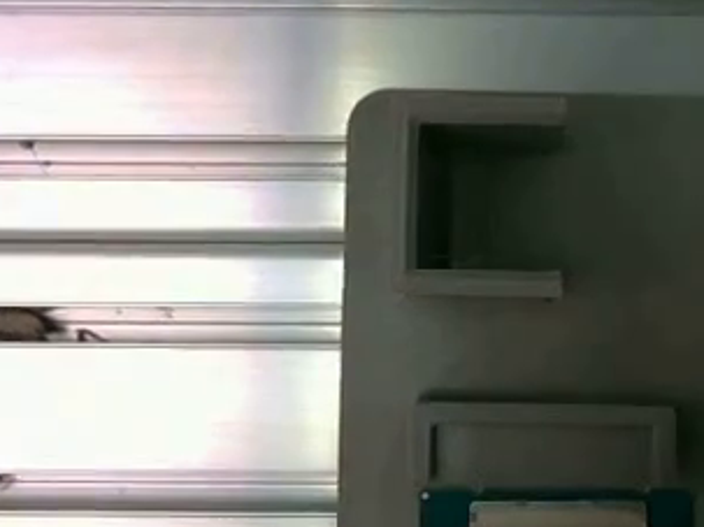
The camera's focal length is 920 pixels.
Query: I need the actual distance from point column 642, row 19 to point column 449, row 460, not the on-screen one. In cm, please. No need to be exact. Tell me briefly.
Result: The distance from point column 642, row 19 to point column 449, row 460 is 11 centimeters.
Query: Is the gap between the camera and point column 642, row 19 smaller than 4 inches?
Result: no
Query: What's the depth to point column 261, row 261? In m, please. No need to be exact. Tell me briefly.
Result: In this image, the depth of point column 261, row 261 is roughly 0.23 meters.
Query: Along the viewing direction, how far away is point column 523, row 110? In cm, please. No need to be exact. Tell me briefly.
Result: Measured from the camera, point column 523, row 110 is 17 centimeters away.
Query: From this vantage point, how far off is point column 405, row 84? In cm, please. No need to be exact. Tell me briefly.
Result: The estimated depth of point column 405, row 84 from the camera is 22 centimeters.
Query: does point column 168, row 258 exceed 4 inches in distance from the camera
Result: yes
